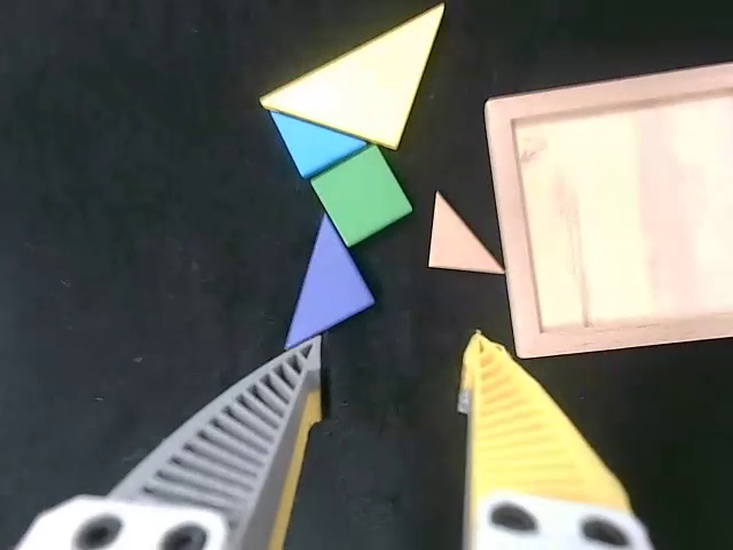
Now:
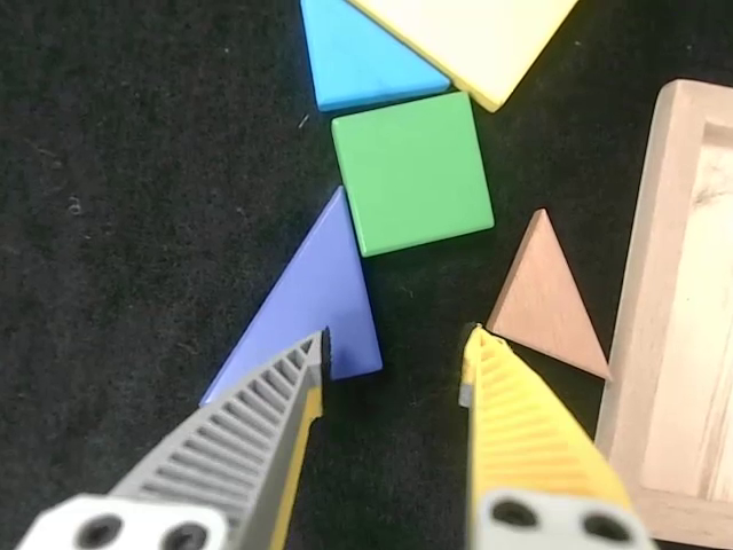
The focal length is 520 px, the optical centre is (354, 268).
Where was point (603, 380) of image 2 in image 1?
[503, 275]
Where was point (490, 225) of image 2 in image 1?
[411, 210]
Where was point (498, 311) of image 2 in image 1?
[431, 254]
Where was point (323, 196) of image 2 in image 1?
[318, 221]
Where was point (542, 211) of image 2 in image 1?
[437, 192]
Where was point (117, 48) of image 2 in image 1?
[192, 179]
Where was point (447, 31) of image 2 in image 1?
[356, 117]
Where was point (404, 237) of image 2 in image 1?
[366, 230]
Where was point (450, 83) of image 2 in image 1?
[366, 142]
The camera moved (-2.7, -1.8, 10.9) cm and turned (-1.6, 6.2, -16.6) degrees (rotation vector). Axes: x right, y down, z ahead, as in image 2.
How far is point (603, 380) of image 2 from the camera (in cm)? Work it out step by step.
Match in image 1: (503, 275)
Lens distortion: small
With the camera's turn undone = (503, 275) rotated by (1.6, -6.2, 16.6) degrees = (438, 294)
Disparity in x = 438 - 603 = -165 px
Pixels from centre = 438 - 354 = 84 px
Depth = (focal length * move right - pixels from centre * move ahead) / disparity = (520 * (-2.7) - 84 * 10.9) / (-165) = (-1404 - 915.6) / (-165) = -2319.6 / (-165) = 14.1 cm
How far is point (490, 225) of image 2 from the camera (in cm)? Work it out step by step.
Match in image 1: (411, 210)
Lens distortion: small
With the camera's turn undone = (411, 210) rotated by (1.6, -6.2, 16.6) degrees = (372, 207)
Disparity in x = 372 - 490 = -118 px
Pixels from centre = 372 - 354 = 18 px
Depth = (focal length * move right - pixels from centre * move ahead) / disparity = (520 * (-2.7) - 18 * 10.9) / (-118) = (-1404 - 196.2) / (-118) = -1600.2 / (-118) = 13.6 cm
